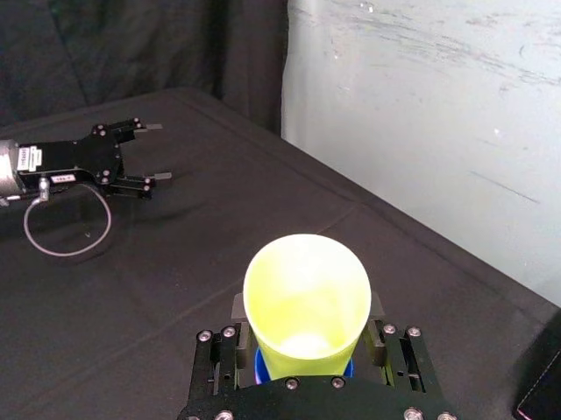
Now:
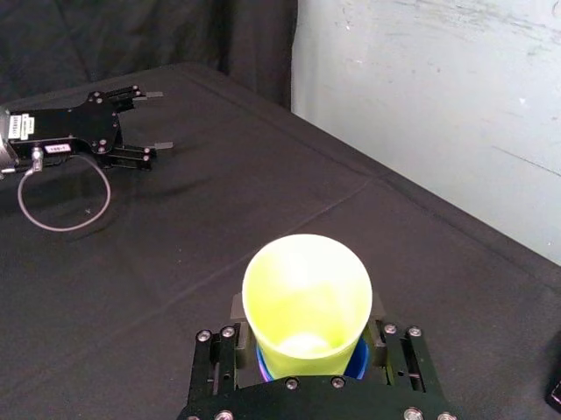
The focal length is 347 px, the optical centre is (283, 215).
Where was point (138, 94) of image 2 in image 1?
[138, 126]
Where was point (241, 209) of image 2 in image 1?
[235, 234]
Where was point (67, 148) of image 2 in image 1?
[72, 178]
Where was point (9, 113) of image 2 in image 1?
[18, 145]
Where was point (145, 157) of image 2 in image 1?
[146, 187]
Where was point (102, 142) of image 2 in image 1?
[106, 173]
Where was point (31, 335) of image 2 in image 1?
[34, 357]
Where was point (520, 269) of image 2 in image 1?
[493, 291]
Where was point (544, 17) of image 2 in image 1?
[513, 58]
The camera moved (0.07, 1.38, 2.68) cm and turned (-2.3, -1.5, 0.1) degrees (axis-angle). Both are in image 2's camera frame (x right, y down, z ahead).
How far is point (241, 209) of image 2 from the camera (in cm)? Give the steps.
In image 1: (235, 234)
Lens distortion: small
Corrected for the turn = (235, 234) rotated by (2.3, 1.5, -0.1) degrees = (244, 220)
Parallax in y = 220 - 209 = 11 px
Pixels from centre = 220 - 215 = 5 px
Depth = (focal length × move down - pixels from centre × move ahead) / parallax = (347 × 1.38 - 5 × 2.68) / 11 = (478.86 - 13.4) / 11 = 465.46 / 11 = 42.3 cm
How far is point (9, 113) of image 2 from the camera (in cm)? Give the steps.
In image 1: (18, 145)
Lens distortion: small
Corrected for the turn = (18, 145) rotated by (2.3, 1.5, -0.1) degrees = (30, 132)
Parallax in x = 30 - 9 = 21 px
Pixels from centre = 30 - 283 = -253 px
Depth = (focal length × move right - pixels from centre × move ahead) / parallax = (347 × 0.07 - (-253) × 2.68) / 21 = (24.29 - (-678.04)) / 21 = 702.33 / 21 = 33.4 cm
